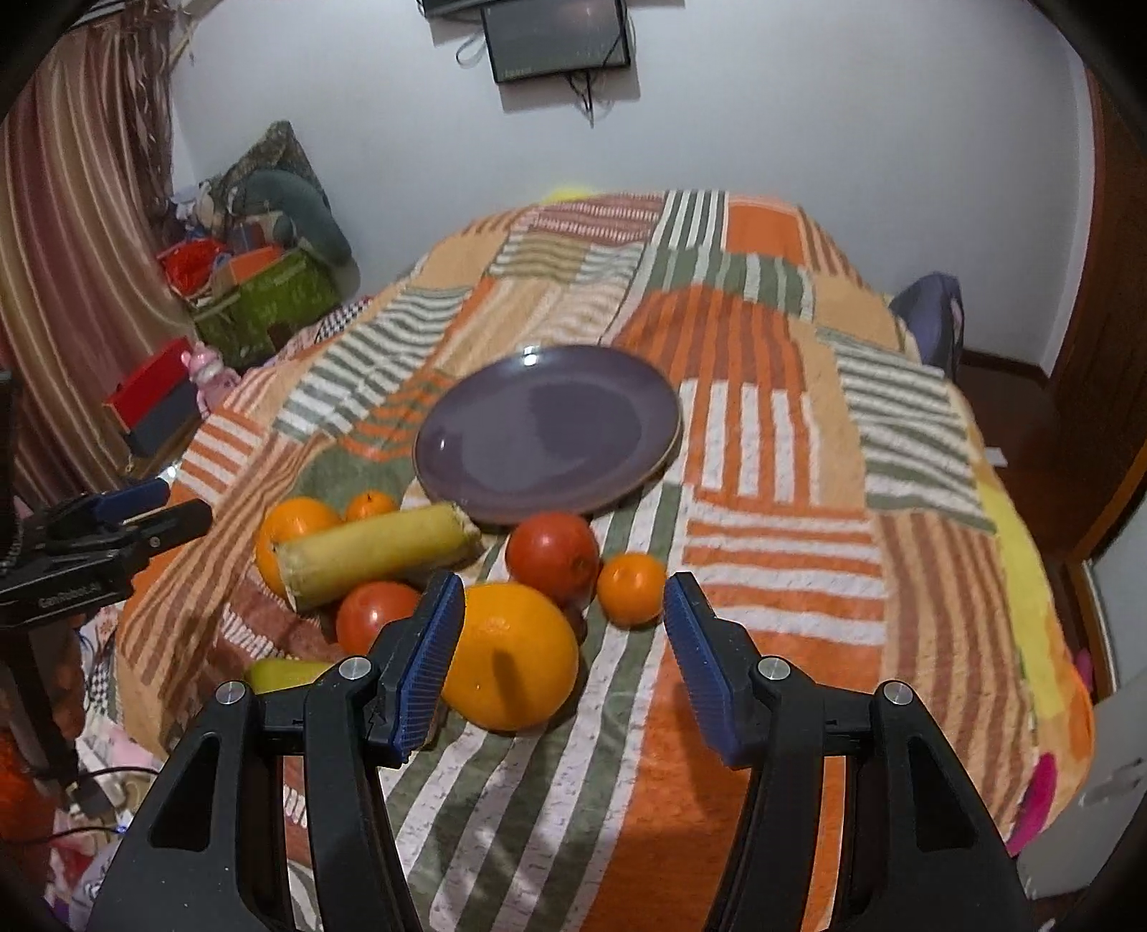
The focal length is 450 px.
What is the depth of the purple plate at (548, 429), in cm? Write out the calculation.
Real span ≈ 19.1 cm
Edges: (412, 457), (681, 410)
Span in the image = sqrt((681 - 412)^2 + (457 - 410)^2) = 273 px
Distance from the camera = focal length * real span / span in the image = 450 * 19.1 / 273 = 31.5 cm
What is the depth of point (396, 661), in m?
0.076
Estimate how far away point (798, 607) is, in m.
0.186
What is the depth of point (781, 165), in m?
0.953
